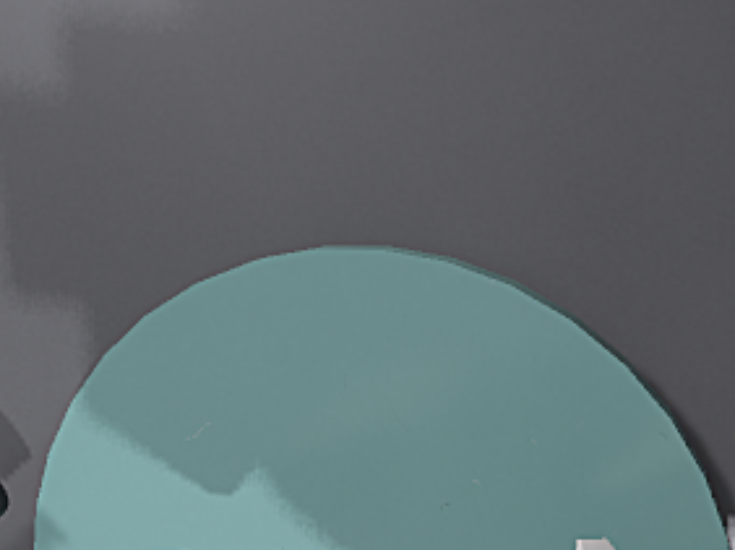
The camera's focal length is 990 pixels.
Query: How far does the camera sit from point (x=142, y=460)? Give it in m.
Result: 0.134 m
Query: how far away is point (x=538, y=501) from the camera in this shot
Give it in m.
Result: 0.119 m
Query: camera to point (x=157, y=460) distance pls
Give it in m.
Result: 0.134 m
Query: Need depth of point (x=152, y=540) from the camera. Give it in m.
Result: 0.136 m
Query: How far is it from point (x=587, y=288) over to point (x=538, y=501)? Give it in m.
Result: 0.027 m
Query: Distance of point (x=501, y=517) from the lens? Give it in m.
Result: 0.121 m
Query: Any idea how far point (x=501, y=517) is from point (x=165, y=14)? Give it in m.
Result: 0.076 m
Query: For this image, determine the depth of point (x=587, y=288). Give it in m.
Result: 0.118 m
